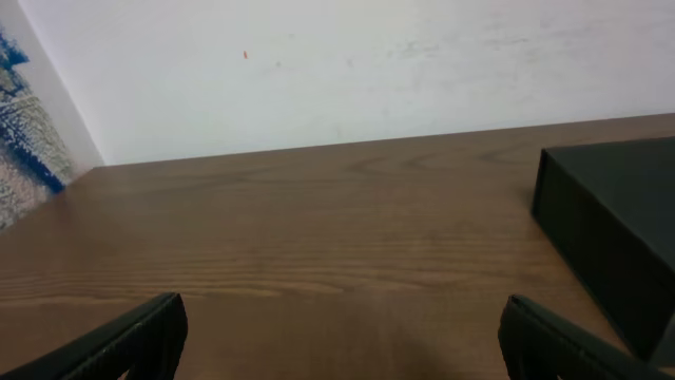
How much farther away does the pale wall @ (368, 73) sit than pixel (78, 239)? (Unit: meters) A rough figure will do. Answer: 0.12 m
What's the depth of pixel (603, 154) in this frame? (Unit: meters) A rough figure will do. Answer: 0.33 m
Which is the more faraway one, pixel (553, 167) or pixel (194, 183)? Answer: pixel (194, 183)
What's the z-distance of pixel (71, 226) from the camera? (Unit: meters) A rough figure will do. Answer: 0.48 m
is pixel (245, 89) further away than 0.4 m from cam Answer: yes
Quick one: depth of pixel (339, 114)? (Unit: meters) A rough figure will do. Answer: 0.61 m
